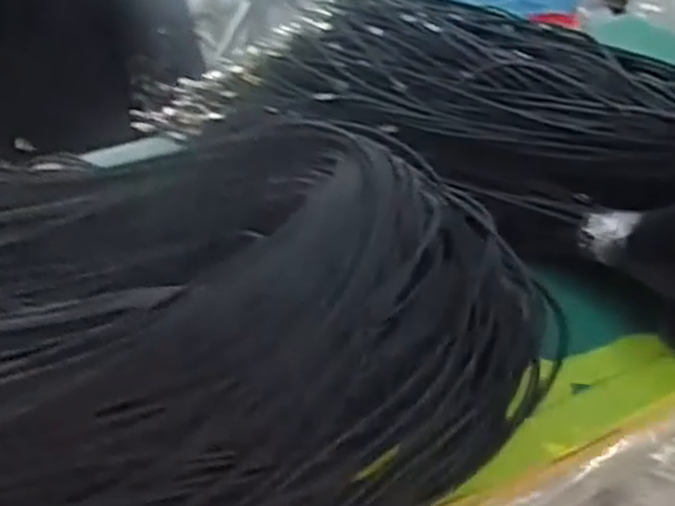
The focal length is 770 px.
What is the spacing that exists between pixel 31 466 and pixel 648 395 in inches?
14.85

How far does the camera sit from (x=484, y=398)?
1.632 ft

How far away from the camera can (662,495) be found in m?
0.760

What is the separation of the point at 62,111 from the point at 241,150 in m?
1.419

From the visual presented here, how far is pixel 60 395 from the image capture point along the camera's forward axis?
46.4 cm

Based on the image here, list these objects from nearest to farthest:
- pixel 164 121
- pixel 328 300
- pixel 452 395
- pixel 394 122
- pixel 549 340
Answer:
pixel 328 300 → pixel 452 395 → pixel 549 340 → pixel 394 122 → pixel 164 121

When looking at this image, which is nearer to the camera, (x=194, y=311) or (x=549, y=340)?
(x=194, y=311)

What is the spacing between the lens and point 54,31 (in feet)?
6.173

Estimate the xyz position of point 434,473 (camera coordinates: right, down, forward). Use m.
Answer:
(0.061, 0.137, 0.468)

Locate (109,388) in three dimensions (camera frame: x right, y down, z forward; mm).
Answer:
(-123, 77, 461)

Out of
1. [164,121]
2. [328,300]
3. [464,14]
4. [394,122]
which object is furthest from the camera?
[164,121]

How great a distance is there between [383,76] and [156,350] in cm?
43.3

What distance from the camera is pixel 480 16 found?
83.7cm

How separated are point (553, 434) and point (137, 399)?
10.30 inches

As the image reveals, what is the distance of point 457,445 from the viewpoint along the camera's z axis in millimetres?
479

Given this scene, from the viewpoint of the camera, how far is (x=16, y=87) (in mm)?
1876

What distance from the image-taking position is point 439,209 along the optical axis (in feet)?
1.657

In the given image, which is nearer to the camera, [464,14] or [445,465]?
[445,465]

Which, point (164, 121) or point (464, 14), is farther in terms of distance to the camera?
point (164, 121)

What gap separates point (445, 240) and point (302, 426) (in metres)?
0.151

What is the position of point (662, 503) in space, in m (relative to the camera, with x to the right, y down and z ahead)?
(0.344, 0.269, 0.756)

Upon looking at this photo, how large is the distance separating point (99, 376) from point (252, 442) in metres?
0.093

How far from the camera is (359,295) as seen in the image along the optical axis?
0.447 meters
